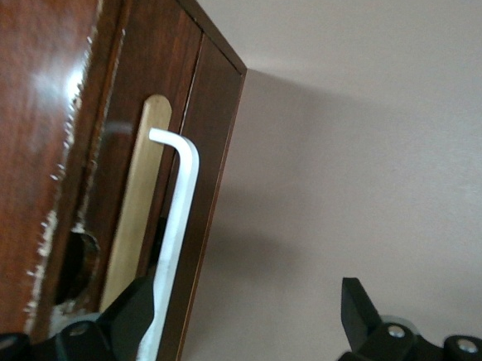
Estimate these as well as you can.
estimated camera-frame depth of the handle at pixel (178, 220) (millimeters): 187
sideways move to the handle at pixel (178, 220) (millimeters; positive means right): -42
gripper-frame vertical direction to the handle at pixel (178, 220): up
